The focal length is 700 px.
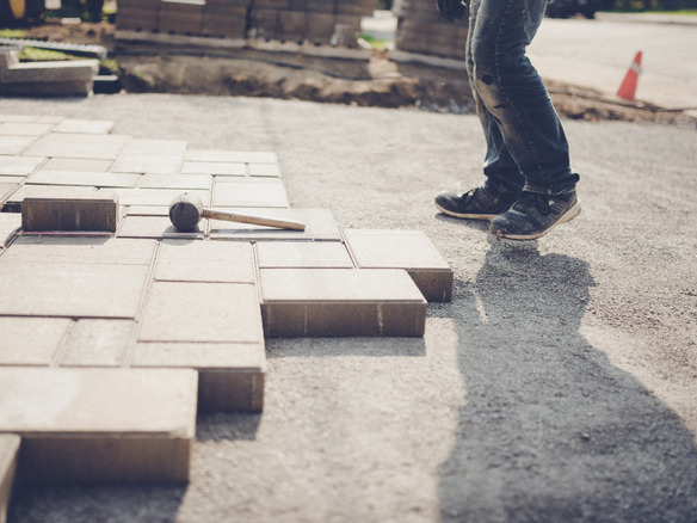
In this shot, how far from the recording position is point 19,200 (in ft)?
9.64

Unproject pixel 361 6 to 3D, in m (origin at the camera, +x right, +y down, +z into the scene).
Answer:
(0.15, -3.12, 8.53)

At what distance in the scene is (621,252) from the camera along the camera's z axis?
330 cm

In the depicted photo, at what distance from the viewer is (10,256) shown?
7.74 feet

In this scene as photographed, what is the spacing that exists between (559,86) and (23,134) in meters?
6.47

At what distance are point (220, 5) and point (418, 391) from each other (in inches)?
288

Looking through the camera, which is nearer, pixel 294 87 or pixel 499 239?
pixel 499 239

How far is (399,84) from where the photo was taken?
25.6 ft

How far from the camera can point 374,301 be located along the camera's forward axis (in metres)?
2.22

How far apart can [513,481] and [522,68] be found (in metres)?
1.92

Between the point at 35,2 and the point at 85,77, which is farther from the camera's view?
the point at 35,2

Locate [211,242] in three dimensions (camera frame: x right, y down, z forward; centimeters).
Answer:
(-52, -7, 263)

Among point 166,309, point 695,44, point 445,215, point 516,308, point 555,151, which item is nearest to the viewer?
point 166,309

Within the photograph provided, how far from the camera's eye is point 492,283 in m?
2.81

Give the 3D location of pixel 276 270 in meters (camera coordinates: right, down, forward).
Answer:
(-0.25, 0.03, 2.42)

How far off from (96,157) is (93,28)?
247 inches

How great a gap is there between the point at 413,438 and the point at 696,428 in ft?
2.61

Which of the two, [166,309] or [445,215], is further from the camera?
[445,215]

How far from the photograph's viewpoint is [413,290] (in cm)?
233

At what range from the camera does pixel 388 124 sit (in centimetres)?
599

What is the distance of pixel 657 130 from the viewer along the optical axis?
6.68 meters

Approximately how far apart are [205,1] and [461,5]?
219 inches

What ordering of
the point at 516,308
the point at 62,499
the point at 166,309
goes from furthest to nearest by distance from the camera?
the point at 516,308, the point at 166,309, the point at 62,499
